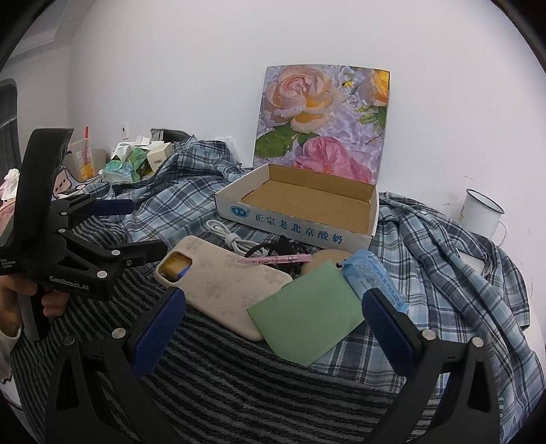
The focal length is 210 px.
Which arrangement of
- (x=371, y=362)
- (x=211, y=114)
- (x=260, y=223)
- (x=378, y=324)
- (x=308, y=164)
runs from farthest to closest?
(x=211, y=114) > (x=308, y=164) > (x=260, y=223) > (x=371, y=362) > (x=378, y=324)

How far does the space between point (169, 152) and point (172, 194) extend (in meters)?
0.187

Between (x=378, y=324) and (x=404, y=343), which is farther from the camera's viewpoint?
(x=378, y=324)

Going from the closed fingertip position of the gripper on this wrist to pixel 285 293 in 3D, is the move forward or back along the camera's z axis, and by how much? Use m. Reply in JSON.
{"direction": "forward", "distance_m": 0.045}

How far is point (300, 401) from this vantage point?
0.110 m

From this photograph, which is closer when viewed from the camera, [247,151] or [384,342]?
[384,342]

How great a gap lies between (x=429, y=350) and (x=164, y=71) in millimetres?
927

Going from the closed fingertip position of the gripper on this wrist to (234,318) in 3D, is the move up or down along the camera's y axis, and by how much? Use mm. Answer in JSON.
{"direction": "down", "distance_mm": 41}

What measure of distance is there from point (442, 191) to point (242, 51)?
0.631 m

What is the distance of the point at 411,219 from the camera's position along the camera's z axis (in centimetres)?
28.5

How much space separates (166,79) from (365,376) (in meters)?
0.929

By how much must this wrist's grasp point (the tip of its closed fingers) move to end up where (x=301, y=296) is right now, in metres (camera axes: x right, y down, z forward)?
(0.024, 0.023, 0.046)

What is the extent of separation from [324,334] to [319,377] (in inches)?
1.69

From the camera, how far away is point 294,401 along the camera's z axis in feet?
0.363

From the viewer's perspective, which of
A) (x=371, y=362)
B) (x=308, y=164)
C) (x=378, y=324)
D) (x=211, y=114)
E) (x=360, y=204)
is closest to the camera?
(x=378, y=324)

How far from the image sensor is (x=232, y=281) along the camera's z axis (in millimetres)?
193

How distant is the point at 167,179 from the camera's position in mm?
426

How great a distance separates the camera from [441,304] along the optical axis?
181 mm

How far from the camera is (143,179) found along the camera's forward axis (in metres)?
0.449

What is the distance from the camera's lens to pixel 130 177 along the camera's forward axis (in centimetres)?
40.8

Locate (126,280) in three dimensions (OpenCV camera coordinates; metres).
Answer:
(-0.161, 0.058, 0.186)

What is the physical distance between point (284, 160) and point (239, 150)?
187mm

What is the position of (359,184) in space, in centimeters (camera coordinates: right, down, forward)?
(16.8, -8.3, 37.4)

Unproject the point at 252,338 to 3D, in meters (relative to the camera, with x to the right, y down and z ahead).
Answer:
(-0.016, 0.091, 0.155)

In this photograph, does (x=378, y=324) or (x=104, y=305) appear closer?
(x=378, y=324)

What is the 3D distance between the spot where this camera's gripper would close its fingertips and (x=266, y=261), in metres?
0.081

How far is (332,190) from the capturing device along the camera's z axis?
406mm
